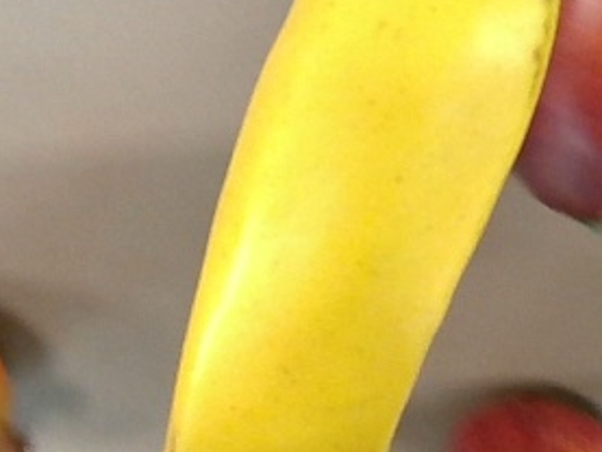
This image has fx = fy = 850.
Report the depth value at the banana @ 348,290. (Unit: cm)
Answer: 11.0 centimetres.
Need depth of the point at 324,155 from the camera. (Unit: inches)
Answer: 4.2 inches.
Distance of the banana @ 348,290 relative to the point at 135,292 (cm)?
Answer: 19.8 centimetres.
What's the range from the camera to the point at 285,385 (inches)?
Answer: 4.5 inches.
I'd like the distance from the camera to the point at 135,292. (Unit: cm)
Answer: 29.7 centimetres.
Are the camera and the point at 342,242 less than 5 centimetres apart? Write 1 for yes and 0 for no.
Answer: 0
